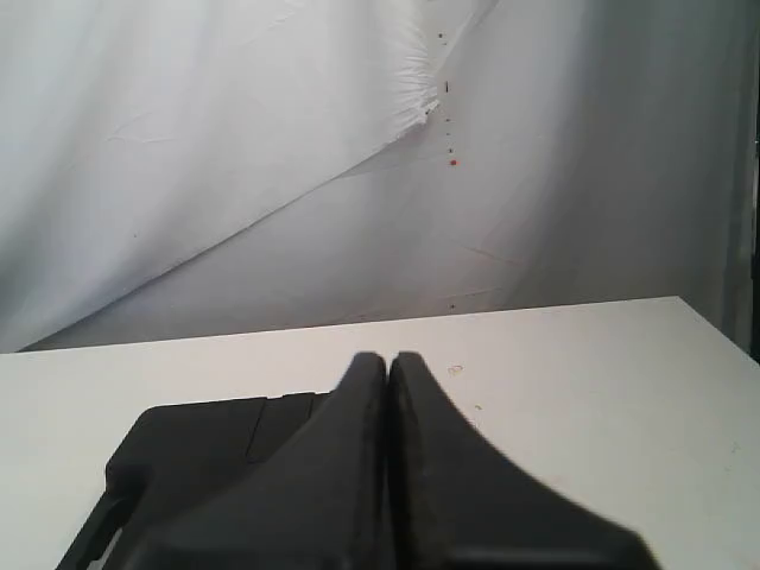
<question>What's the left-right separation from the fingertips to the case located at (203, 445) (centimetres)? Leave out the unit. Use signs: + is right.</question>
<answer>-12.5</answer>
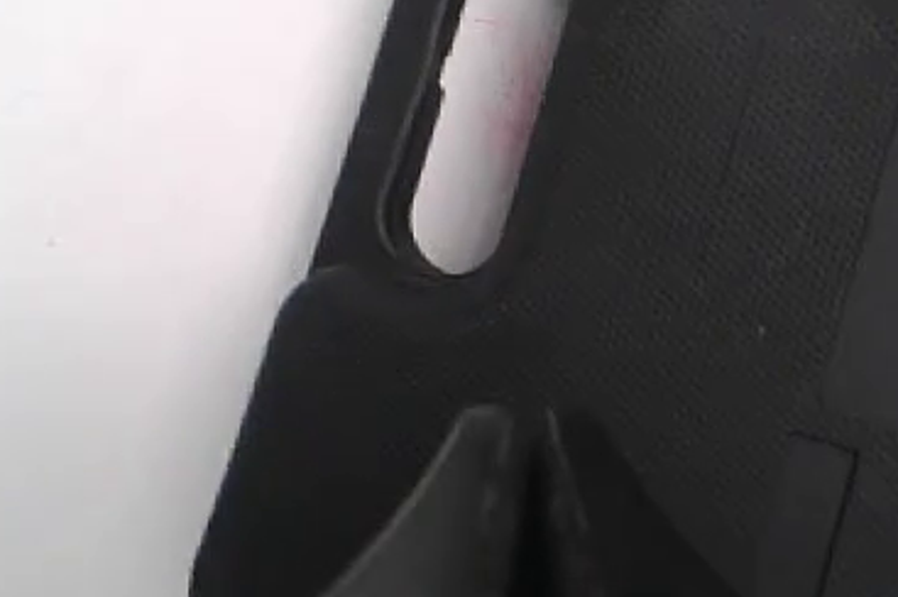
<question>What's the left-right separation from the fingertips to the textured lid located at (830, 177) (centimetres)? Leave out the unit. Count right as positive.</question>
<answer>5.8</answer>
